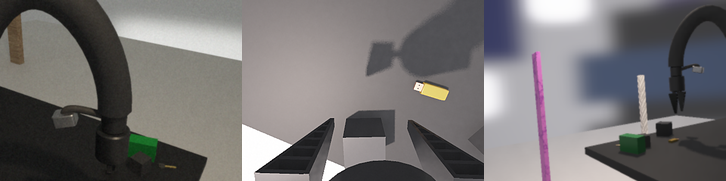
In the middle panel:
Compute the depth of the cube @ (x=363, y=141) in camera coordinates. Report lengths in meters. About 0.236 meters from the camera.
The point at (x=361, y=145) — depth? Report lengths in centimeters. Estimated at 23.8 centimeters.
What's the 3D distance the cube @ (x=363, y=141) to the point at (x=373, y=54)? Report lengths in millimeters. It's about 123 millimeters.
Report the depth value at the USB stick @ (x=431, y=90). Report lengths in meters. Estimated at 0.265 meters.
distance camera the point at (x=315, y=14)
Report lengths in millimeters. Its depth is about 240 millimeters.
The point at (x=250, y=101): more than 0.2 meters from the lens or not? yes
